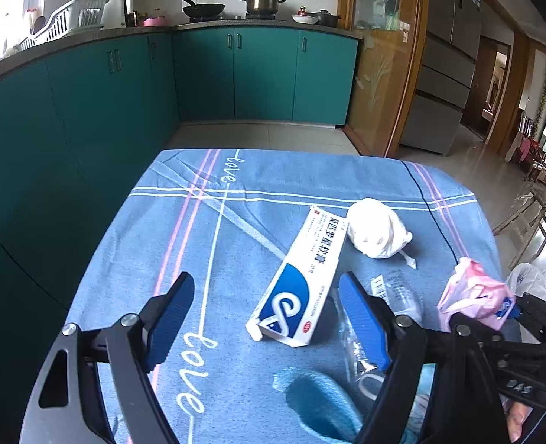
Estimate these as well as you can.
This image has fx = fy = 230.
Prompt: For the point at column 316, row 65 and the blue face mask at column 319, row 401, whose distance to the camera is larger?
Response: point at column 316, row 65

Prompt: What is the Euclidean distance between the point at column 361, row 387 and the blue face mask at column 319, row 401 (meters)? A rough figure will do. Leave out the unit.
Response: 0.04

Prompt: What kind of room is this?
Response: A kitchen

Prompt: Estimate how far from the lens the crumpled white tissue ball at column 377, row 233 is. I need it in meters. A rough figure will do. Leave out the unit.
Response: 0.19

Prompt: Estimate depth: the point at column 374, row 388. I need it in meters. A rough figure will do. Leave out the unit.
Response: 0.13

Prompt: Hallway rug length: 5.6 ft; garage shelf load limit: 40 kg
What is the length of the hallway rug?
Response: The hallway rug is 5.6 ft long.

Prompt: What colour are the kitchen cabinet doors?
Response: Dark green

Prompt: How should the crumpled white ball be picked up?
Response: Gently, with a light pinch

